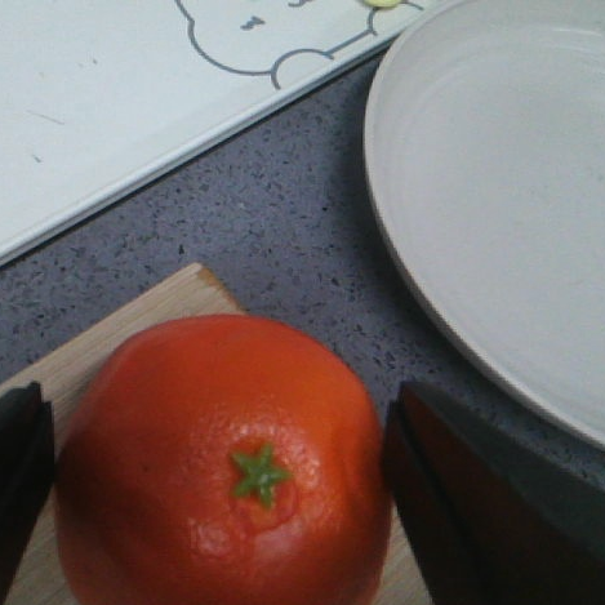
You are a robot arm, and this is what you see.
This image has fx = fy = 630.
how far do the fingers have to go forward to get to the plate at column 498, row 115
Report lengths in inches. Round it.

6

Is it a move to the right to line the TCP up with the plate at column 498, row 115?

yep

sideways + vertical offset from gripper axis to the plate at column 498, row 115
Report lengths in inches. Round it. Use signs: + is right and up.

4, 2

